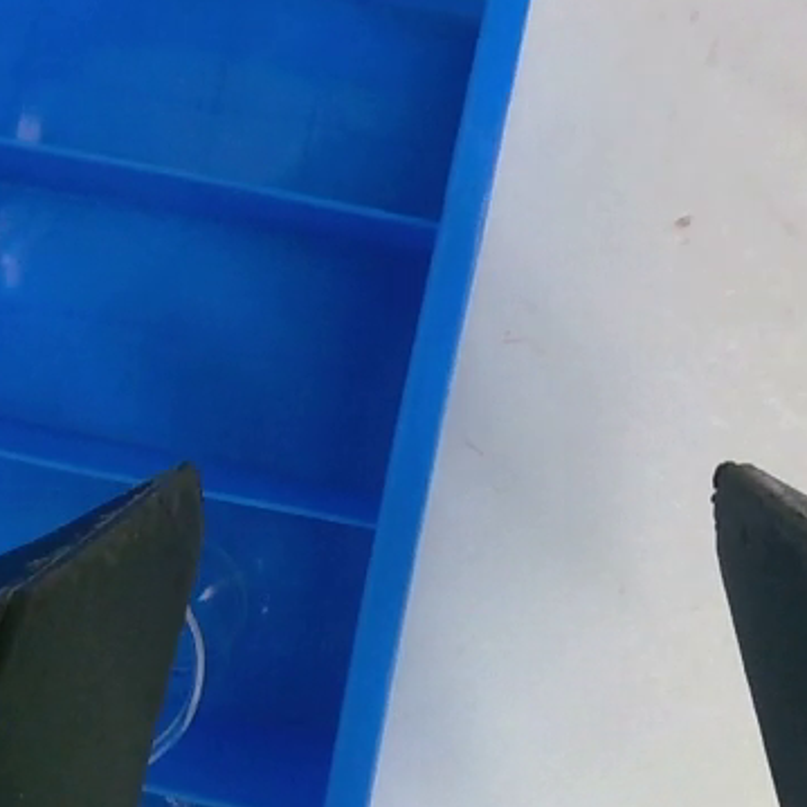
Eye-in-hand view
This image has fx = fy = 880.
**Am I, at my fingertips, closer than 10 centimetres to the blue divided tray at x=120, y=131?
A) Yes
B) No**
B

